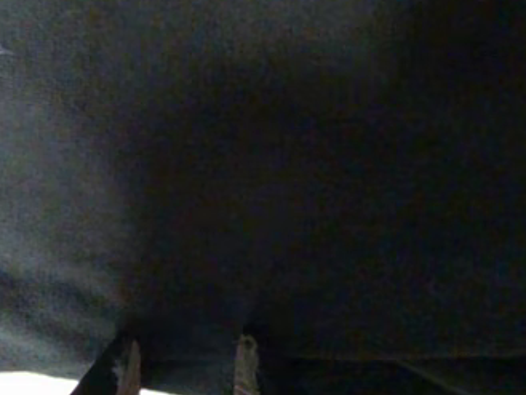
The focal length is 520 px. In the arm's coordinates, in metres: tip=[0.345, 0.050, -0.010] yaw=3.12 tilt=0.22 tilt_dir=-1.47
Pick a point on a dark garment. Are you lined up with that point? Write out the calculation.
Dark garment: pixel (183, 120)
Going straight down, the gripper lands at: (186, 371)
Gap right in the image ~ -0.001 m
Gap up in the image ~ 0.047 m
Image right, in the arm's axes = (cos(yaw), sin(yaw)) = (cos(3.12), sin(3.12)) = (-1.000, 0.022)
Image up, in the arm's axes = (-sin(yaw), cos(yaw)) = (-0.022, -1.000)
Move = gap right * image right + gap up * image up = -0.001 * (-1.000, 0.022) + 0.047 * (-0.022, -1.000) = (0.000, -0.047) m
New position = tip + move = (0.345, 0.050) + (0.000, -0.047) = (0.345, 0.003) m
Distance to move = sqrt(0.000**2 + (-0.047)**2) = 0.047 m
Lined up (within 0.02 m)? 0.047 >= 0.02, so no
